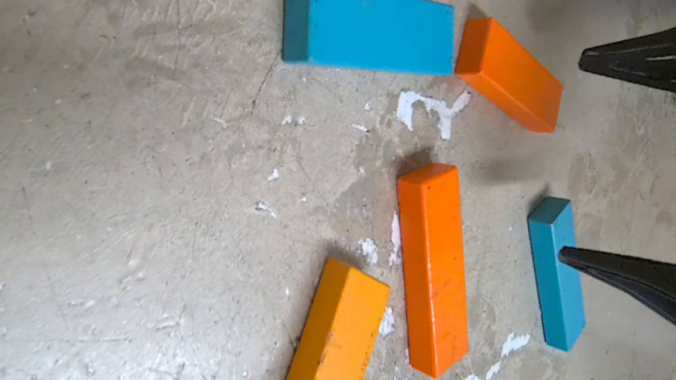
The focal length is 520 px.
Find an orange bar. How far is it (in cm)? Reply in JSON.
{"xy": [429, 201], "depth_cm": 23.3}
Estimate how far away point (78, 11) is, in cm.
14.7
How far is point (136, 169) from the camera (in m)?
0.160
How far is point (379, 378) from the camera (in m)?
0.240
